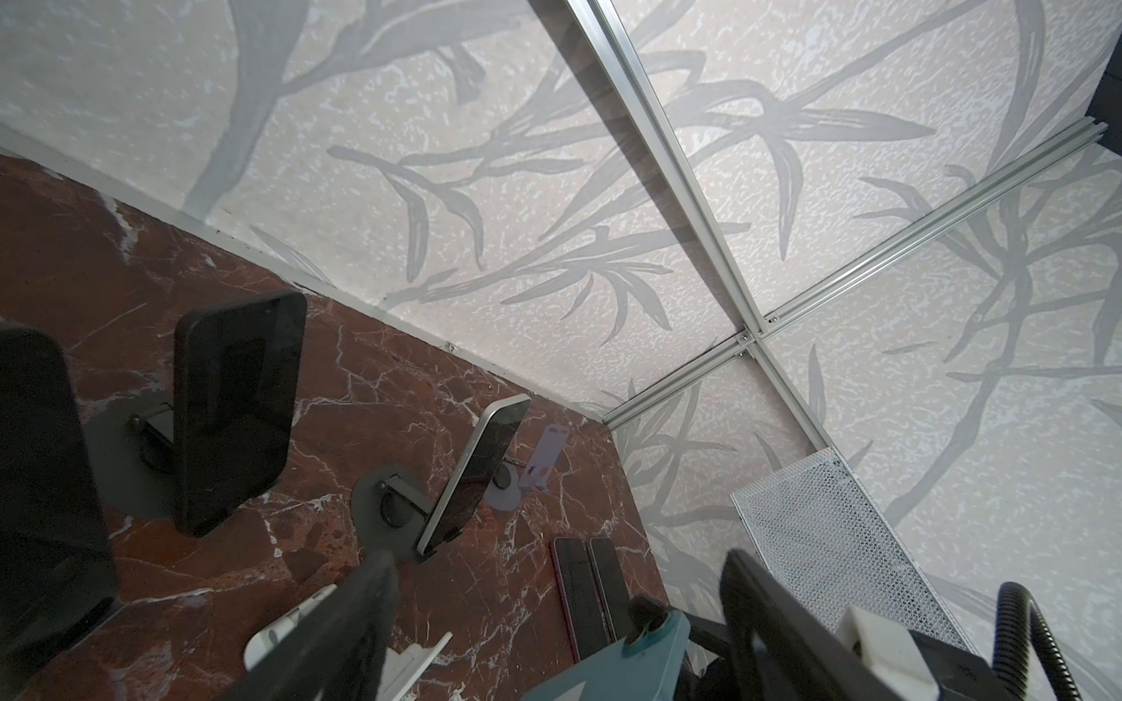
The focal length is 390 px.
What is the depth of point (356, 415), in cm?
40.3
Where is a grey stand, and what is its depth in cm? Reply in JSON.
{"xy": [138, 490], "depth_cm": 24.8}
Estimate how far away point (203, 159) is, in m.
0.360
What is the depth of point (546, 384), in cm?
80.0
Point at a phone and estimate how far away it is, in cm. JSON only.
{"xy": [586, 636], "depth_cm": 49.1}
